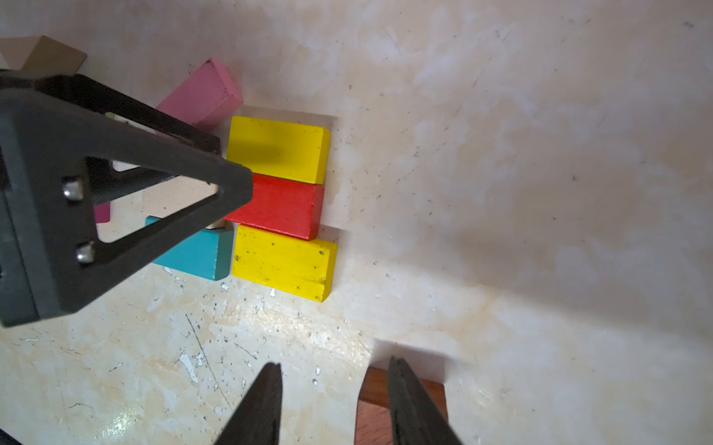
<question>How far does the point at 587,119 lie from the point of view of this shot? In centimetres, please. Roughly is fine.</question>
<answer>approx. 15 cm</answer>
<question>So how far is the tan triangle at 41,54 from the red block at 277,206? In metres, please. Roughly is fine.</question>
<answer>approx. 0.21 m</answer>
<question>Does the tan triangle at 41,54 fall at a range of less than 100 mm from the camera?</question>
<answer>no</answer>
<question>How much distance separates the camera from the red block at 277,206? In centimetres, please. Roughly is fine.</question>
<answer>approx. 17 cm</answer>
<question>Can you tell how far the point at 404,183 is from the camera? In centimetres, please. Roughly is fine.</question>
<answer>approx. 17 cm</answer>
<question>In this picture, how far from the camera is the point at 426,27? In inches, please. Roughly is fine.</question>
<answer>approx. 6 in</answer>
